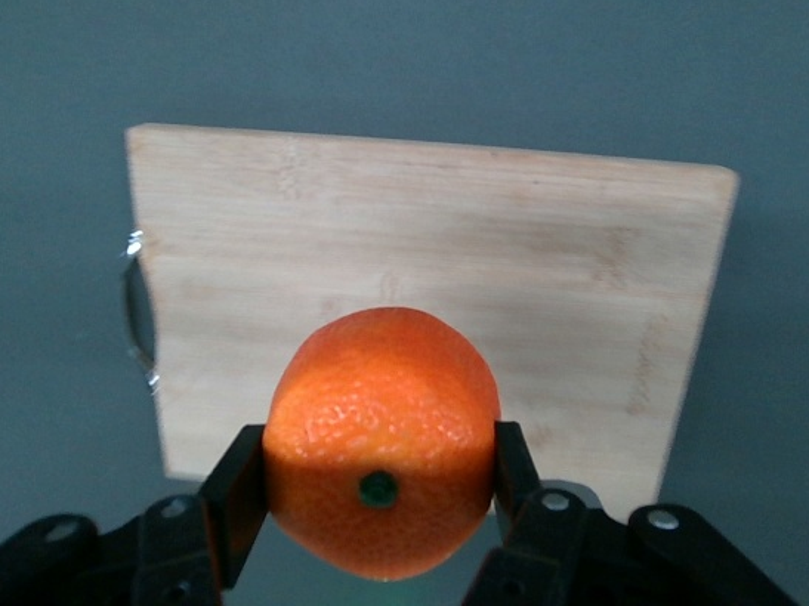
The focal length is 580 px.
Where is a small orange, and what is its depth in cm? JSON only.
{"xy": [382, 447], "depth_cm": 13.5}
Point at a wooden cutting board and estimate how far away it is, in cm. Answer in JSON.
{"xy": [429, 222], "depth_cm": 31.9}
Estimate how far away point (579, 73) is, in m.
0.300
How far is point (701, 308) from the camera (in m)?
0.324
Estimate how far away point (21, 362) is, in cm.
38.6
